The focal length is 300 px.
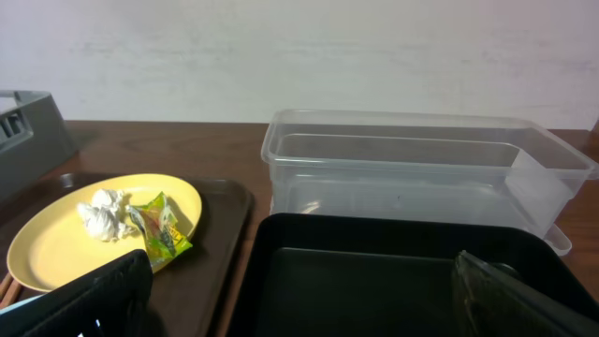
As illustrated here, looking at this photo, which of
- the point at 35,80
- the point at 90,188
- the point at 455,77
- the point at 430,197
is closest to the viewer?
the point at 430,197

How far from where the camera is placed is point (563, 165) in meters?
0.311

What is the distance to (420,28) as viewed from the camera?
0.527 m

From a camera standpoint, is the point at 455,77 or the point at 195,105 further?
the point at 195,105

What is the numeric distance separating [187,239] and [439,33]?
523mm

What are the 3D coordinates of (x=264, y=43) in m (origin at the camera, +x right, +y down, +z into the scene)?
(-0.059, -0.224, 0.550)

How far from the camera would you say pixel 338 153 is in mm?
416

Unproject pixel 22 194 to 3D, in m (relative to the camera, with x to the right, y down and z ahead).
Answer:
(-0.365, 0.036, 0.401)

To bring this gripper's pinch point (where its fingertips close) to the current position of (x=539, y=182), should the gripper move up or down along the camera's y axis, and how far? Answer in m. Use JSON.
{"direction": "up", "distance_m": 0.021}

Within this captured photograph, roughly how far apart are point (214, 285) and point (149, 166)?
271 mm

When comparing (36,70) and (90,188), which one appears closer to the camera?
(90,188)

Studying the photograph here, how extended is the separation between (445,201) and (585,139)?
1.619 feet

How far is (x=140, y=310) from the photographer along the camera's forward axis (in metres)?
0.091

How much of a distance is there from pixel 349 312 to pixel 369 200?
0.105 metres

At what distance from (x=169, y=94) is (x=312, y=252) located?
45.7cm

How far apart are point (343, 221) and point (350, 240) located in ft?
0.084

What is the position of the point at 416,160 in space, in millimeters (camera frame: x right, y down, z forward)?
(165, -9, 417)

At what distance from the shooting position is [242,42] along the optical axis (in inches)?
21.69

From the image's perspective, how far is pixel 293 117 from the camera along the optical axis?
1.279ft

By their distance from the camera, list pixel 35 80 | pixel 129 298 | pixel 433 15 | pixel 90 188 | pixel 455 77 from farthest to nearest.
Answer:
pixel 35 80 > pixel 455 77 > pixel 433 15 > pixel 90 188 > pixel 129 298

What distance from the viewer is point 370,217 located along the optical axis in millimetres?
318

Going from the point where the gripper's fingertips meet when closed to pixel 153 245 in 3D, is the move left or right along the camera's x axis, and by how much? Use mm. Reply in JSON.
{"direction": "left", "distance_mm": 135}

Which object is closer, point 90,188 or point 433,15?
point 90,188

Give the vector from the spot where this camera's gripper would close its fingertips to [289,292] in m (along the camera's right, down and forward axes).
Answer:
(-0.006, 0.081, 0.186)

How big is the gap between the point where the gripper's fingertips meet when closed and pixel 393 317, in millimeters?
206

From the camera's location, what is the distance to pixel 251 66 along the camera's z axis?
1.876 feet

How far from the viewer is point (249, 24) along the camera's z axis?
0.535 metres
